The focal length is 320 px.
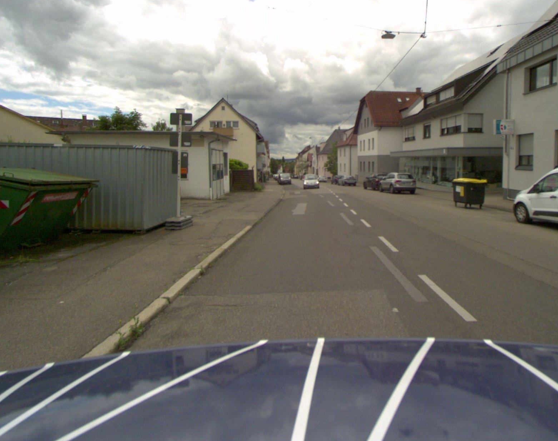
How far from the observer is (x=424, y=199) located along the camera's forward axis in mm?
19584

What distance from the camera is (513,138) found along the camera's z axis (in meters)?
15.2

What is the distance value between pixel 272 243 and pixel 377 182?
884 inches

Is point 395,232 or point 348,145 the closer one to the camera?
point 395,232

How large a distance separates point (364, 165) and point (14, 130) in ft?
128

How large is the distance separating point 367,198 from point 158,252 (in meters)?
15.6

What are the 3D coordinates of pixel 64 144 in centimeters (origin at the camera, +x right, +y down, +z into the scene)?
(-1424, -530, 2367)

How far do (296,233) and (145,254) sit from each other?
3.98 meters

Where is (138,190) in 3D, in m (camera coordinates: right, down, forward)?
(-3.26, -0.77, 8.27)

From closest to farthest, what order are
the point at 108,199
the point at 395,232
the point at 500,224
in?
the point at 108,199
the point at 395,232
the point at 500,224

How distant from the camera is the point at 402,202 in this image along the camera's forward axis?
58.7ft

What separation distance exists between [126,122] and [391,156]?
25.3m

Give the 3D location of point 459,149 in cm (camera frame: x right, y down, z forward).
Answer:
(1302, -501, 2131)

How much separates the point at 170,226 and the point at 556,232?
429 inches

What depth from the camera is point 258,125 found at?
63239mm

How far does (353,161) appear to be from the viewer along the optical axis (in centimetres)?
5761

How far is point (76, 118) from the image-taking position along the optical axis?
64.0 m

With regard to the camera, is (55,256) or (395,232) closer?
(55,256)

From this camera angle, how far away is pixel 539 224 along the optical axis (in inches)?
329

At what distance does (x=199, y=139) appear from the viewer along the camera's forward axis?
19890 millimetres

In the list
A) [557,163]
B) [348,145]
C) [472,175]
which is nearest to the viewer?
[557,163]

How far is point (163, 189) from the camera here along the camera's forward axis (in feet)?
30.7

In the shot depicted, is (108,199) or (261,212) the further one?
(261,212)
